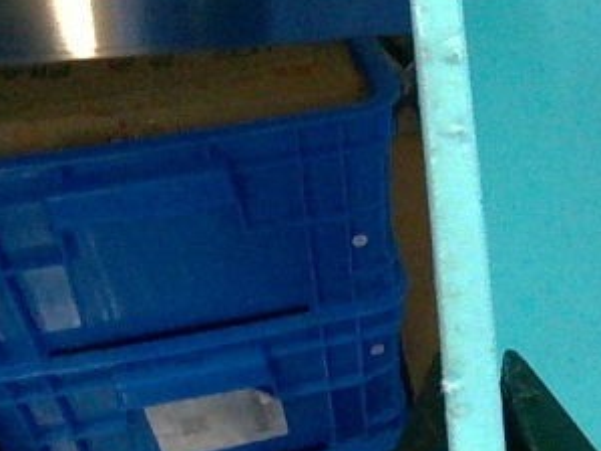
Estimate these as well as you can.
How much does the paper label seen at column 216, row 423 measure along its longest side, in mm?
approx. 94 millimeters
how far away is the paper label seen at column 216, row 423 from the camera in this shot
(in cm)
approx. 60.2 centimeters
